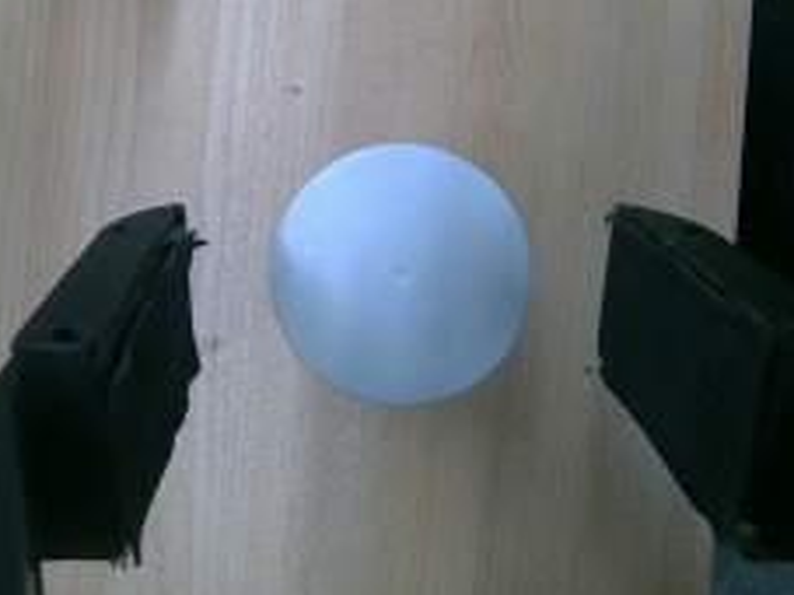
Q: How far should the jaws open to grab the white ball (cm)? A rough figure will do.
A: 4 cm
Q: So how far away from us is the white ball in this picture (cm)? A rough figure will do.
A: 12 cm
